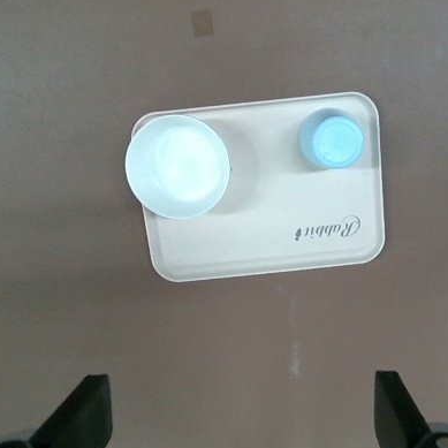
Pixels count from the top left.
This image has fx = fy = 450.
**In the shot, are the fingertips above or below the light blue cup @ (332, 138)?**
In the shot, the fingertips are below the light blue cup @ (332, 138).

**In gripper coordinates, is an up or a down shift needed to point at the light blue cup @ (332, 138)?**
It's up in the gripper's frame.

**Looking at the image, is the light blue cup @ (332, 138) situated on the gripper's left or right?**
The answer is right.

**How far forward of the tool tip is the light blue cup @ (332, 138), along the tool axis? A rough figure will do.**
The light blue cup @ (332, 138): 13 in.

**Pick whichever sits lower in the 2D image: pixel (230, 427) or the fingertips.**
In the 2D image, pixel (230, 427) appears lower than the fingertips.

